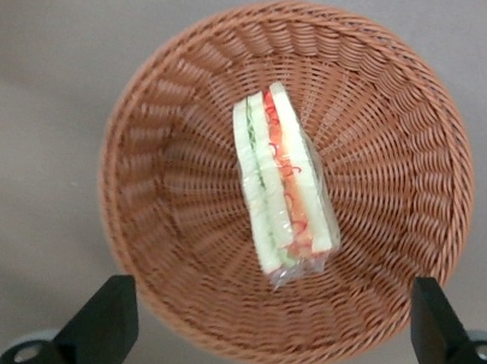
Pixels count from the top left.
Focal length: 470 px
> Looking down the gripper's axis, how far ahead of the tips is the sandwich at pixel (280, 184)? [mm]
About 151 mm, forward only.
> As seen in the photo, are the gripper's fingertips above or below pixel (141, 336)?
In the photo, the gripper's fingertips are above pixel (141, 336).
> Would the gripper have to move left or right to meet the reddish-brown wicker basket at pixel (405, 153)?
For the reddish-brown wicker basket at pixel (405, 153), it's right.
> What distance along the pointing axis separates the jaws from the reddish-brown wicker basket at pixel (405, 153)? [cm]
The reddish-brown wicker basket at pixel (405, 153): 23.9 cm.
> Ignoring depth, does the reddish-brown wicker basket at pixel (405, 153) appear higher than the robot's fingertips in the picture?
Yes.
